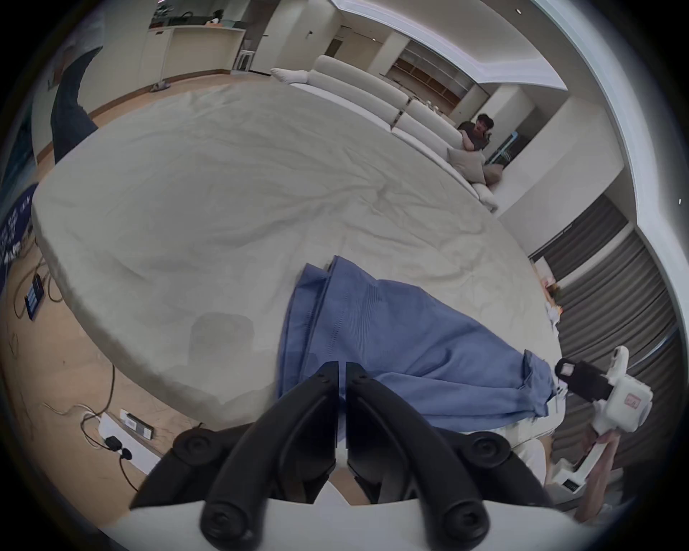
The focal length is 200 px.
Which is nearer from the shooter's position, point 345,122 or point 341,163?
point 341,163

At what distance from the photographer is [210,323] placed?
13.8 cm

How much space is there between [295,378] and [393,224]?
0.271 meters

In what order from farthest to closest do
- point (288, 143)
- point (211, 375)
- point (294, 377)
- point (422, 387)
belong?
point (288, 143), point (422, 387), point (294, 377), point (211, 375)

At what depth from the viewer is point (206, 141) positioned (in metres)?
0.234

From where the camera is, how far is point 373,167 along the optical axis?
16.30 inches

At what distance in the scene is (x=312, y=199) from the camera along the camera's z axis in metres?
0.262

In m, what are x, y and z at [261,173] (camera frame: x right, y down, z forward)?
(-0.116, -0.144, 0.247)

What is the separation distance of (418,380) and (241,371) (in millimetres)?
159

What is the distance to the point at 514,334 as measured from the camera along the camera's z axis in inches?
14.91

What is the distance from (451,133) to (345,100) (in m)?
1.252

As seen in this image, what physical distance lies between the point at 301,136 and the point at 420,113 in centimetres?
224.6

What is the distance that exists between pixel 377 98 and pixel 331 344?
2.554 meters

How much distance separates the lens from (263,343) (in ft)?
0.497

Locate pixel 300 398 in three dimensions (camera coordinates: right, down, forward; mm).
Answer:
(-18, 50, 73)

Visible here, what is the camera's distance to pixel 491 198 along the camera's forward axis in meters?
1.681

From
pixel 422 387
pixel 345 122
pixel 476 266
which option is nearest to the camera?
pixel 422 387

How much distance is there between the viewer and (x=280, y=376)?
14.7 centimetres

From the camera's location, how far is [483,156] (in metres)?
1.815

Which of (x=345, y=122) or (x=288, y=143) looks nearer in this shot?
(x=288, y=143)

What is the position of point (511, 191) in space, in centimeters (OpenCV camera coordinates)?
(173.8, -89.1, 154.2)

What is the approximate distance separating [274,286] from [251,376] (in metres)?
0.083

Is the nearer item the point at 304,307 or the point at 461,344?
the point at 304,307
